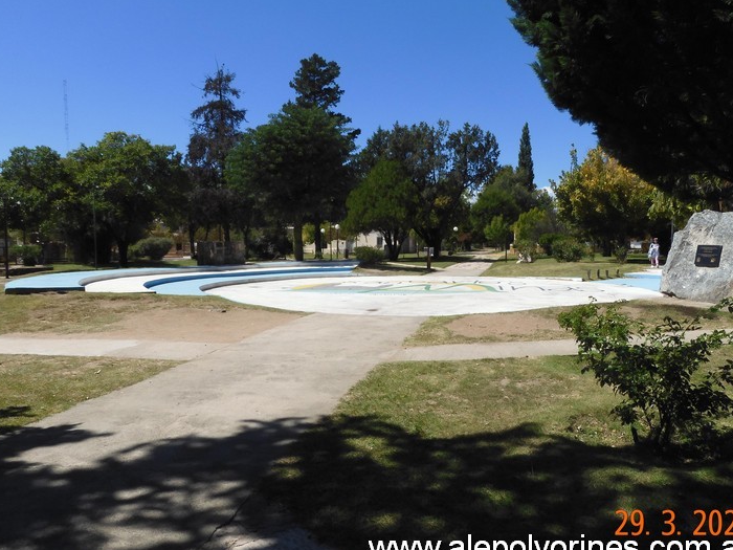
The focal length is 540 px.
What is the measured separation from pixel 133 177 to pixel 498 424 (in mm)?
37108

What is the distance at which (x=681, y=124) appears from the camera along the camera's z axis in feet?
18.5

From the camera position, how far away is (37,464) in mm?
4226

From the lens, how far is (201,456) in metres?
4.34

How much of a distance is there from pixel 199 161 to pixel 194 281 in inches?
1190

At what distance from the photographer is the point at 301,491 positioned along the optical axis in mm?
3637

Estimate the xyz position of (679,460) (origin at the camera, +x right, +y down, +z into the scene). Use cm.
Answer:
(245, 145, 415)

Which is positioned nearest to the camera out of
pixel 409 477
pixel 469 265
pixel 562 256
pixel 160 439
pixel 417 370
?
pixel 409 477

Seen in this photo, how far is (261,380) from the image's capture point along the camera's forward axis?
6.85 meters

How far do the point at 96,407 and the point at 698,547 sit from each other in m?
5.54

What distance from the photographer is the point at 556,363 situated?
7.47 metres

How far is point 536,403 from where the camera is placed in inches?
226

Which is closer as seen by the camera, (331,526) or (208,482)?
(331,526)

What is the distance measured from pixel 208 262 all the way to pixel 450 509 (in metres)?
36.1

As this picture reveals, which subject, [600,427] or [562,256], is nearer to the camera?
[600,427]

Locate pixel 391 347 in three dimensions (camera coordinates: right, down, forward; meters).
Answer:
(0.41, 1.21, 8.96)

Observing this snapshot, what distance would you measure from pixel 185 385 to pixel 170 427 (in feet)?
5.41

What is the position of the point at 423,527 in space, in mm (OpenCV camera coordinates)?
(333, 1470, 3110)

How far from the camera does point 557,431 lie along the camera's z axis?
484 cm

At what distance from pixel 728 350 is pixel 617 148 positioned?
4285mm

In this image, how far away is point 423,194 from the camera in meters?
52.4

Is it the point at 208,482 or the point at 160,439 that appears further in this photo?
the point at 160,439

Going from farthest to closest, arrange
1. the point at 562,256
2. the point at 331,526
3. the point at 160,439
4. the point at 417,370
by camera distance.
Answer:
the point at 562,256 > the point at 417,370 > the point at 160,439 > the point at 331,526
